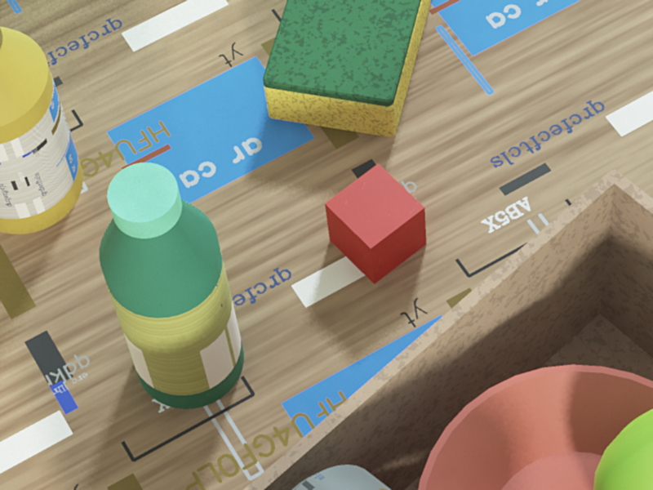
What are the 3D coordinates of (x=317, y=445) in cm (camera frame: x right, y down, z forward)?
(-0.4, 8.2, 76.9)

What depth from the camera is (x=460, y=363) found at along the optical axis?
0.83 m

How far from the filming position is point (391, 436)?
0.82 m

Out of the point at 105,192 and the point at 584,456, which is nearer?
the point at 584,456

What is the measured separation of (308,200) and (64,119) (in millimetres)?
131

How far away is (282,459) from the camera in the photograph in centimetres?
76.5

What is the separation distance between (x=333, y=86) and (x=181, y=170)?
9.2cm

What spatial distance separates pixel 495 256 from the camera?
37.25 inches

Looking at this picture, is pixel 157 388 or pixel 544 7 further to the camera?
pixel 544 7

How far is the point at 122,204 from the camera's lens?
0.80m

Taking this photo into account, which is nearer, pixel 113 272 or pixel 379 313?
pixel 113 272

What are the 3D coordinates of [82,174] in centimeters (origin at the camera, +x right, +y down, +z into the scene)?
(-12.8, -3.7, 98.9)

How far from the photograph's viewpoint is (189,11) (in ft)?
3.42

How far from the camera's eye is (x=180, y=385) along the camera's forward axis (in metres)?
0.89

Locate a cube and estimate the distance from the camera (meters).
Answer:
[376,223], 0.920 meters

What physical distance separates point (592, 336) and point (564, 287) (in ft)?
0.21

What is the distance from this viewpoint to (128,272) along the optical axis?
81.8cm

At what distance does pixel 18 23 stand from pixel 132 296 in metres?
0.28
